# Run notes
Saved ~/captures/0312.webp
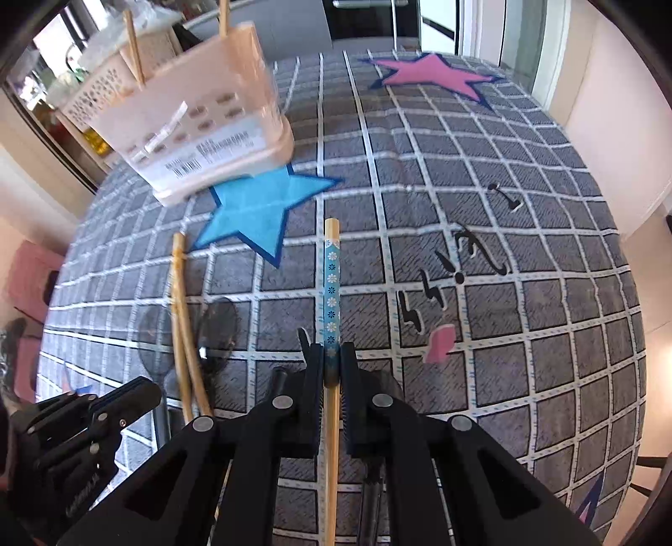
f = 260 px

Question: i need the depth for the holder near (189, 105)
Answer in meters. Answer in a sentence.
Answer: The z-distance from the camera to the holder near (189, 105) is 0.134 m.

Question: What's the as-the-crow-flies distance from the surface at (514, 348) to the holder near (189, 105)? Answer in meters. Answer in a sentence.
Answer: The segment joining the surface at (514, 348) and the holder near (189, 105) has a length of 0.274 m.

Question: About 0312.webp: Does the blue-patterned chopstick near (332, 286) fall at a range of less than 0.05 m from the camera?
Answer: no

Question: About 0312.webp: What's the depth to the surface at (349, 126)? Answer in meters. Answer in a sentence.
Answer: The surface at (349, 126) has a depth from the camera of 0.221 m.

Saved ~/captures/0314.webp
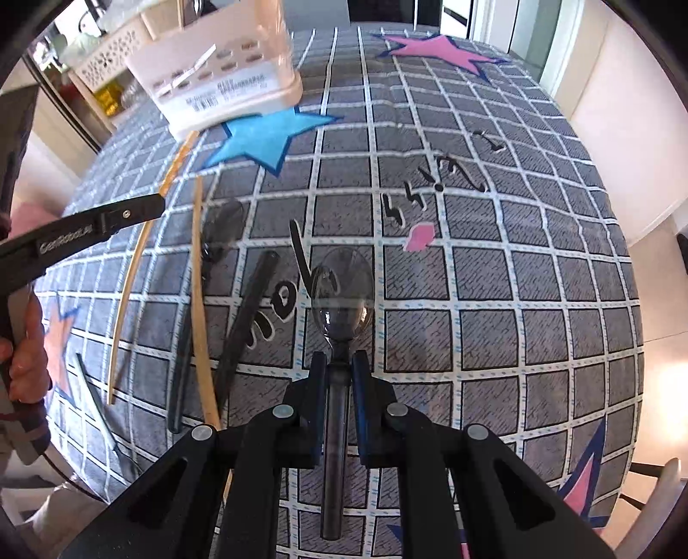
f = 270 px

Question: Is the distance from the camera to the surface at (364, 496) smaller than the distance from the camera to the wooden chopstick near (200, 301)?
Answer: yes

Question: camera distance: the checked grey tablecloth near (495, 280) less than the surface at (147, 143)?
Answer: yes

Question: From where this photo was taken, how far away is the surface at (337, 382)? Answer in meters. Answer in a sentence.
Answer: The picture puts the surface at (337, 382) at a depth of 0.121 m.

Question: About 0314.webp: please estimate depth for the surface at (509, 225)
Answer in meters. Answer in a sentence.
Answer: From where the picture was taken, the surface at (509, 225) is about 0.148 m away.

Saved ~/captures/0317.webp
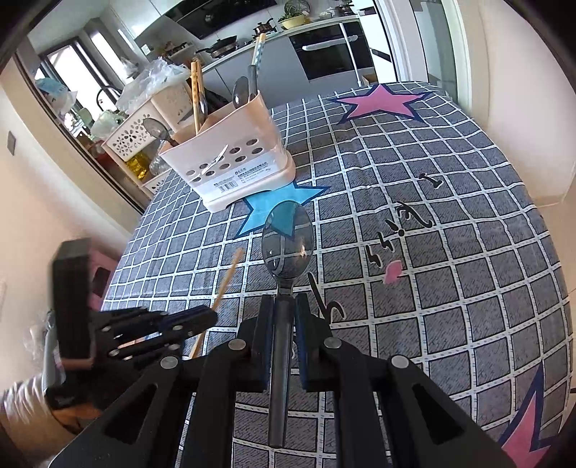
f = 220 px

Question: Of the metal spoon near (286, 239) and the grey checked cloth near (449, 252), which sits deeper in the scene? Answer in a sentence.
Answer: Of the metal spoon near (286, 239) and the grey checked cloth near (449, 252), the one sitting further away is the grey checked cloth.

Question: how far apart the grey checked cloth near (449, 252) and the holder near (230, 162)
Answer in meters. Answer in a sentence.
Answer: The grey checked cloth near (449, 252) and the holder near (230, 162) are 0.276 m apart.

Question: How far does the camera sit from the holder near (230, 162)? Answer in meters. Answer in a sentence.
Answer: Looking through the camera, the holder near (230, 162) is about 0.273 m away.

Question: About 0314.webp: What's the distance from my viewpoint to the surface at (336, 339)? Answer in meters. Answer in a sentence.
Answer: Along the camera's viewing axis, the surface at (336, 339) is 0.132 m out.

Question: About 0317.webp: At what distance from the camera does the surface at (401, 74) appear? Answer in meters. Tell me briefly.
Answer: The scene depth at the surface at (401, 74) is 0.376 m.

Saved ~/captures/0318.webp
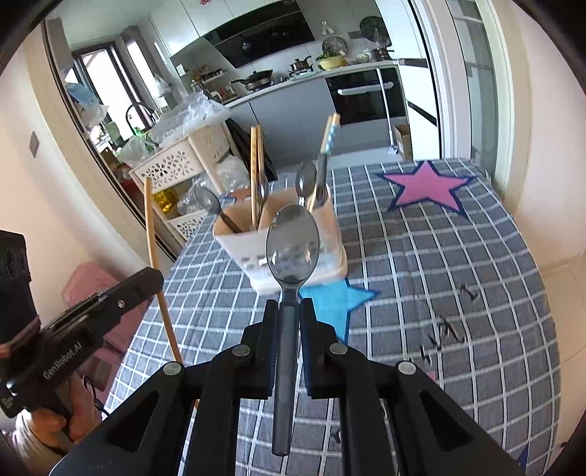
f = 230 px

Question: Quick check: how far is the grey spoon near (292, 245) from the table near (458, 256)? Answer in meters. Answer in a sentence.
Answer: As the crow flies, the grey spoon near (292, 245) to the table near (458, 256) is 0.287 m.

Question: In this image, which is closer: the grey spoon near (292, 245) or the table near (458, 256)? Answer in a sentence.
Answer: Between the grey spoon near (292, 245) and the table near (458, 256), the lens is nearest to the grey spoon.

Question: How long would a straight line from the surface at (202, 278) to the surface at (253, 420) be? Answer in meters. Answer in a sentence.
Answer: The real-world distance between the surface at (202, 278) and the surface at (253, 420) is approximately 0.306 m.

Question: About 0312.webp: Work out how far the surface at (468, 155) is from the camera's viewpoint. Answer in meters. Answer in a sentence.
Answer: Seen from the camera, the surface at (468, 155) lies at a depth of 0.183 m.

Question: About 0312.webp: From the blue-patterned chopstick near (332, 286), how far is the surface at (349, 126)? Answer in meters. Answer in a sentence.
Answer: The vector from the blue-patterned chopstick near (332, 286) to the surface at (349, 126) has a length of 0.187 m.

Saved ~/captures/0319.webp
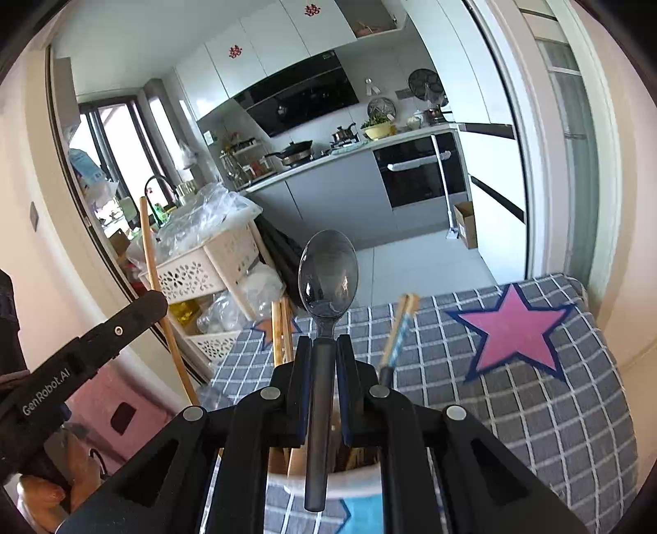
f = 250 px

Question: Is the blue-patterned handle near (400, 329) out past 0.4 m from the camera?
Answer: no

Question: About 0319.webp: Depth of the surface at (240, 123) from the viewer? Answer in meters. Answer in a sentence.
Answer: The camera sees the surface at (240, 123) at a depth of 1.986 m.

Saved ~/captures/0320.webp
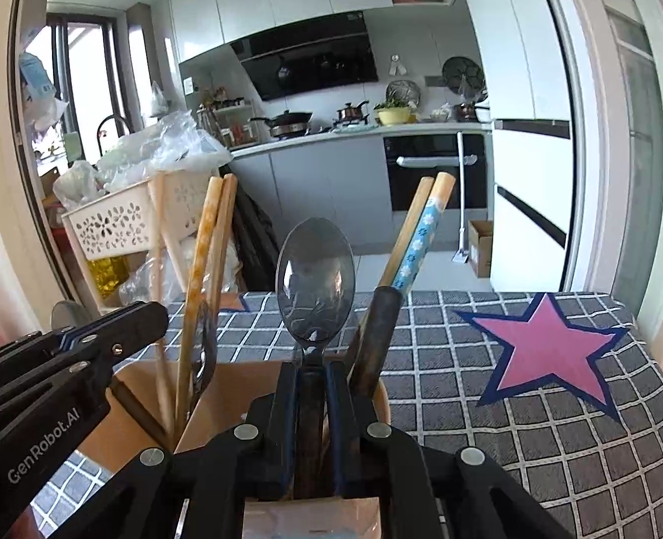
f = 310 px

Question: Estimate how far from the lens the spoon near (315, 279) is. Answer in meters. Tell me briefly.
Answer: The spoon near (315, 279) sits 0.136 m from the camera.

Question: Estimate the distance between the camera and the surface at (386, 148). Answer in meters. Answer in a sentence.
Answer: The estimated depth of the surface at (386, 148) from the camera is 1.640 m.

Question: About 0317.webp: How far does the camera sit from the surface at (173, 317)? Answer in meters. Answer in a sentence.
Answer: Looking through the camera, the surface at (173, 317) is about 0.177 m away.

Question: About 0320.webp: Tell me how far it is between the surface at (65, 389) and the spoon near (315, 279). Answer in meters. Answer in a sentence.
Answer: The straight-line distance between the surface at (65, 389) and the spoon near (315, 279) is 0.108 m.

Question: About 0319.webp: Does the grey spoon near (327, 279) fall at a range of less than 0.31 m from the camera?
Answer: yes

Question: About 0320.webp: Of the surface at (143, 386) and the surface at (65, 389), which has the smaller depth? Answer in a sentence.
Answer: Between the surface at (143, 386) and the surface at (65, 389), the one that comes first in depth is the surface at (65, 389).

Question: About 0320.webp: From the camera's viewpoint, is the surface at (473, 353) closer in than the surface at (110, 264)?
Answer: yes

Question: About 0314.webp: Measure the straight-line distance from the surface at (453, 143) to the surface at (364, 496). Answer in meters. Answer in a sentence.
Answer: As the crow flies, the surface at (453, 143) to the surface at (364, 496) is 0.253 m.

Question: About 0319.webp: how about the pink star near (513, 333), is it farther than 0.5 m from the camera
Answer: no

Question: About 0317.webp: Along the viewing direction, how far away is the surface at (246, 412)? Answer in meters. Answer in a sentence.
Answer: Seen from the camera, the surface at (246, 412) lies at a depth of 0.160 m.

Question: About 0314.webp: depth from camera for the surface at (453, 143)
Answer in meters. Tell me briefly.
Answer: The depth of the surface at (453, 143) is 0.176 m.

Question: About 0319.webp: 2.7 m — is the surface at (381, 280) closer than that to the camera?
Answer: yes

